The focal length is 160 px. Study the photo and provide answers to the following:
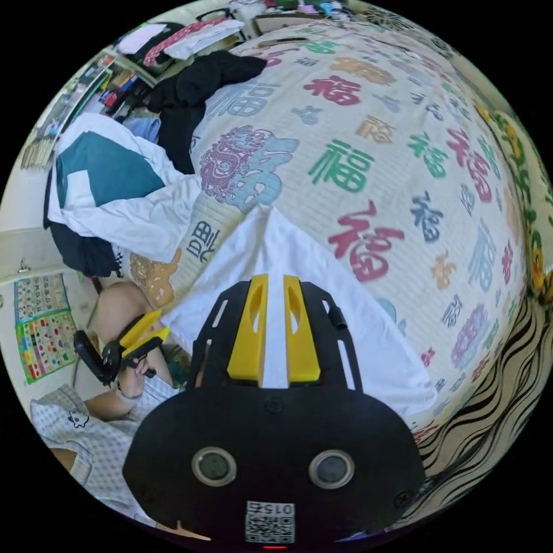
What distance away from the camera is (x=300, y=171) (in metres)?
0.23

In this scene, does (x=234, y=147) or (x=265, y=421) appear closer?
(x=265, y=421)

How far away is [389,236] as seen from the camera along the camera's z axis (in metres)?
0.22

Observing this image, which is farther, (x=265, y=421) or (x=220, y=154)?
(x=220, y=154)

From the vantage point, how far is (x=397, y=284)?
233 millimetres

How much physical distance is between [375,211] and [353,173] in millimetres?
76

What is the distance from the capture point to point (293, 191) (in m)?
0.24

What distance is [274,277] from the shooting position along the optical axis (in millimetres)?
244

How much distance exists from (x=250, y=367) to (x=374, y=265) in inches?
9.97

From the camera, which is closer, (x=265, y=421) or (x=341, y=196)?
(x=265, y=421)

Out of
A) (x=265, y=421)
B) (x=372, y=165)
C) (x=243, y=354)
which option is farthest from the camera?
(x=372, y=165)

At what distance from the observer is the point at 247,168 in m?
0.25

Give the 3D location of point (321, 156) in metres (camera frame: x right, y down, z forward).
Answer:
(0.078, -0.214, 0.224)

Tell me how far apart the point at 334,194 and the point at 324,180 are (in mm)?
30

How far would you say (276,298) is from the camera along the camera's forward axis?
0.837 ft

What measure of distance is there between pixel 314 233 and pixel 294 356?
0.717 ft

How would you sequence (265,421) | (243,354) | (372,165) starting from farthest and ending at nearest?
(372,165) > (243,354) > (265,421)

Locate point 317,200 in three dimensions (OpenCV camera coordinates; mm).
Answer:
(66, -131, 238)

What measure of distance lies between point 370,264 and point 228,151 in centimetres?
33.8

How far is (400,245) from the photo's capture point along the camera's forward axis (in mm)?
222

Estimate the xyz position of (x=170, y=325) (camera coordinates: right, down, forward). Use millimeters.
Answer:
(-229, 97, 297)

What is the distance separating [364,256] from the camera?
0.780ft

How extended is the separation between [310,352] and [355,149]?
326mm
